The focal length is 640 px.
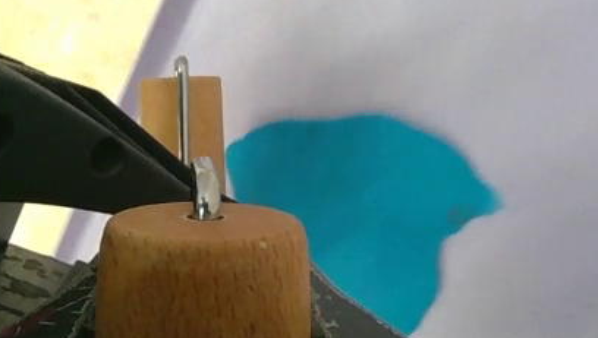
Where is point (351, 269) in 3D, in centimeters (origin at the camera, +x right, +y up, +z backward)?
(2.0, -4.1, -26.3)

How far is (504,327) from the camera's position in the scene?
24.5 cm

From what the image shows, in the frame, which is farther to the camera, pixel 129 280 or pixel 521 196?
pixel 521 196

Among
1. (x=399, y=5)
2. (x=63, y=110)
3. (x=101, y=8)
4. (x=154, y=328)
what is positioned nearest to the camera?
(x=154, y=328)

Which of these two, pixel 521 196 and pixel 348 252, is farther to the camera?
pixel 348 252

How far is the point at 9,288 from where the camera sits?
5.68 inches

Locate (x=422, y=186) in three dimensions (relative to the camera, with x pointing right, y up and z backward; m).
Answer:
(0.047, -0.007, -0.251)

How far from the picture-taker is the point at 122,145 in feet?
0.414

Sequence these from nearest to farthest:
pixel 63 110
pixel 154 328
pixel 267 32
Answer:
pixel 154 328 → pixel 63 110 → pixel 267 32

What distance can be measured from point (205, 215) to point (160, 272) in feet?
0.048

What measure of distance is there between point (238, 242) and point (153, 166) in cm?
6.1

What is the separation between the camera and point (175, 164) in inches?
6.42

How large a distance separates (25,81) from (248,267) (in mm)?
49

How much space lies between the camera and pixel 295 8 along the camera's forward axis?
26.7 cm

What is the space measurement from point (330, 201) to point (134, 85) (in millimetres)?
111

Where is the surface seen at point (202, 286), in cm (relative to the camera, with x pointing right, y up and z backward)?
(-1.2, -1.5, -8.0)

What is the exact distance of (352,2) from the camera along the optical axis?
25.8cm

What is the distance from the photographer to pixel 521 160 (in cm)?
23.8

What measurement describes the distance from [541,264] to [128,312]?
191mm

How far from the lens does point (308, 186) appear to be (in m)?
0.269

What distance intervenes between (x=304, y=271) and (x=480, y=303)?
0.173m

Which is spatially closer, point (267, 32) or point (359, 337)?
point (359, 337)

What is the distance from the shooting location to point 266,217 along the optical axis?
0.095m
